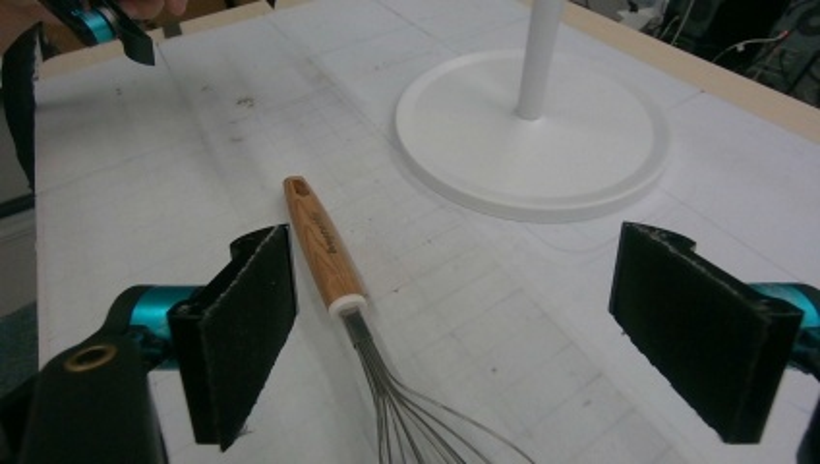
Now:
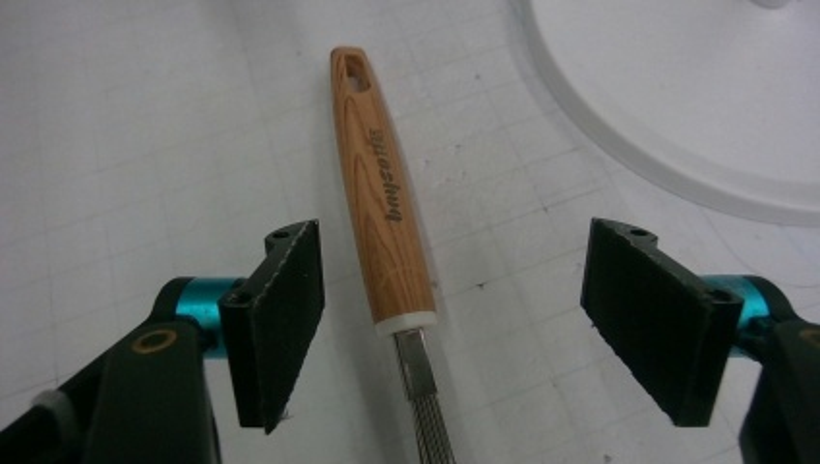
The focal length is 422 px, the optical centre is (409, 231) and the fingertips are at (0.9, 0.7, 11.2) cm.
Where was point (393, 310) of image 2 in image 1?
[337, 296]
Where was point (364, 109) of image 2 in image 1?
[307, 203]
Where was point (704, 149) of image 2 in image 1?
[512, 190]
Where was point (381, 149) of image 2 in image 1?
[320, 221]
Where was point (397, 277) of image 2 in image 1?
[337, 279]
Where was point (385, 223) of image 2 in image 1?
[327, 254]
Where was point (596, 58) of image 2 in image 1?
[442, 158]
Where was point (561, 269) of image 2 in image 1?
[443, 272]
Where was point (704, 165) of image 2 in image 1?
[514, 197]
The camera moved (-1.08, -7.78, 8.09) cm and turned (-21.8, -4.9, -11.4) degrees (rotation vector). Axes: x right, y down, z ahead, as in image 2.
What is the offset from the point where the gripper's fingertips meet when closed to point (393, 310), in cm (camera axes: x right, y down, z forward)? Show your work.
In image 1: (337, 296)
Lens distortion: small
Without the rotation = (337, 296) rotated by (21.8, 4.9, 11.4) degrees = (378, 122)
Shift in y = 122 − 310 = -188 px
Pixels from centre = 122 − 231 = -109 px
Depth = (focal length × move down − pixels from centre × move ahead) ÷ shift = (422 × (-7.78) − (-109) × 8.09) ÷ (-188) = (-3283.16 − (-881.81)) ÷ (-188) = -2401.35 ÷ (-188) = 12.8 cm
Right of the camera = (x − centre x) × depth ÷ focal length = (393 − 409) × 12.8 ÷ 422 = -0.5 cm
Down from the camera = (y − centre y) × depth ÷ focal length = (310 − 231) × 12.8 ÷ 422 = 2.4 cm
Offset = (right, down, depth) − fingertips = (-0.5, 2.4, 12.8) − (0.9, 0.7, 11.2) = (-1.4, 1.7, 1.6) cm
If I closed now, would that point be between the fingertips? no
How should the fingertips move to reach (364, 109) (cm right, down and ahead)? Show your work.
In image 1: (307, 203)
Lens distortion: small
Without the rotation = (307, 203) rotated by (21.8, 4.9, 11.4) degrees = (361, 13)
Shift in y = 13 − 109 = -96 px
Pixels from centre = 13 − 231 = -218 px
Depth = (focal length × move down − pixels from centre × move ahead) ÷ shift = (422 × (-7.78) − (-218) × 8.09) ÷ (-96) = (-3283.16 − (-1763.62)) ÷ (-96) = -1519.54 ÷ (-96) = 15.8 cm
Right of the camera = (x − centre x) × depth ÷ focal length = (364 − 409) × 15.8 ÷ 422 = -1.7 cm
Down from the camera = (y − centre y) × depth ÷ focal length = (109 − 231) × 15.8 ÷ 422 = -4.6 cm
Offset = (right, down, depth) − fingertips = (-1.7, -4.6, 15.8) − (0.9, 0.7, 11.2) = (-2.6, -5.3, 4.6) cm
If I closed now, would that point be between the fingertips? no
